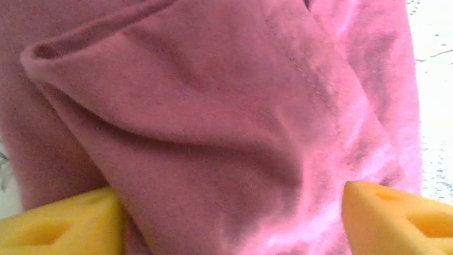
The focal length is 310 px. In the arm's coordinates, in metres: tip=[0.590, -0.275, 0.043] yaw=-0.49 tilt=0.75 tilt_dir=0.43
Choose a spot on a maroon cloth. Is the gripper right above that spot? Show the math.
Maroon cloth: at (214, 67)
Where the gripper would land: (238, 196)
Error right in the image ≈ -0.005 m
Error up in the image ≈ 0.039 m
Image right, in the arm's axes = (cos(yaw), sin(yaw)) = (cos(-0.49), sin(-0.49)) = (0.882, -0.471)
Image up, in the arm's axes = (-sin(yaw), cos(yaw)) = (0.471, 0.882)
Move = error right × image right + error up × image up = -0.005 × (0.882, -0.471) + 0.039 × (0.471, 0.882) = (0.014, 0.037) m
Target = tip + move = (0.590, -0.275) + (0.014, 0.037) = (0.604, -0.238) m
Distance to move = √(0.014² + 0.037²) = 0.040 m
Lined up (within 0.02 m)? 0.040 ≥ 0.02, so no
